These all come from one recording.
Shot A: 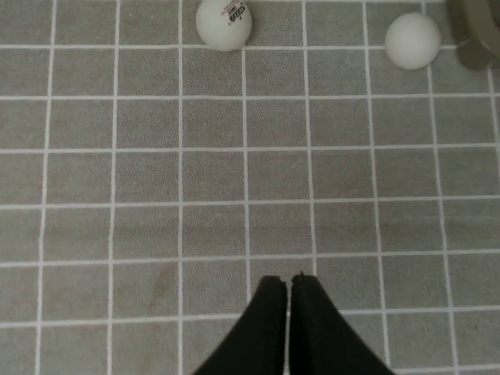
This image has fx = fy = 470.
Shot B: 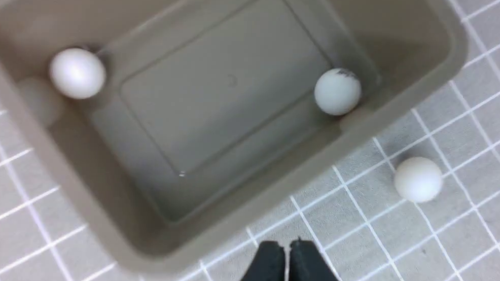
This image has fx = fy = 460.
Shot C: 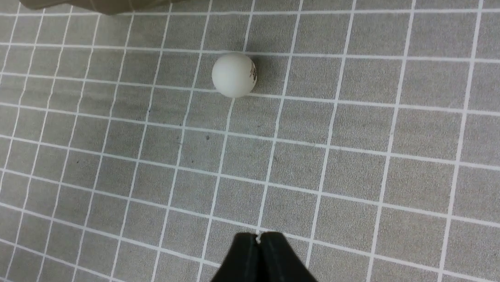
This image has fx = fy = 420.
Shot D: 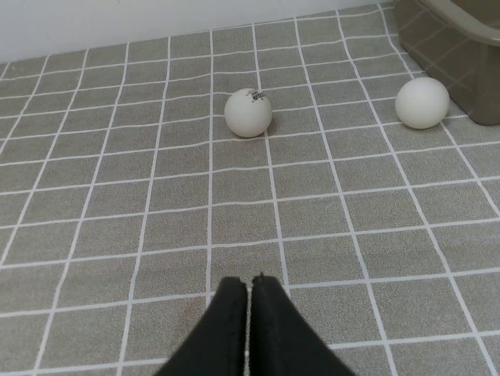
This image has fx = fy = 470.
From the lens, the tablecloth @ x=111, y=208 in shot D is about 339 mm away.
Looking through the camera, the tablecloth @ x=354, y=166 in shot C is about 348 mm away.
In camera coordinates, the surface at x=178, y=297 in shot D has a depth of 277 mm.
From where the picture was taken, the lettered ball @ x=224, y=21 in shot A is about 335 mm away.
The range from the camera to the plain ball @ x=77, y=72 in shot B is 372 mm.
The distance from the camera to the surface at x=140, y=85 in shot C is 458 mm.
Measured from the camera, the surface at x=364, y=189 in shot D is 333 mm away.
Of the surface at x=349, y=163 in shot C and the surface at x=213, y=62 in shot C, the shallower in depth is the surface at x=349, y=163 in shot C.
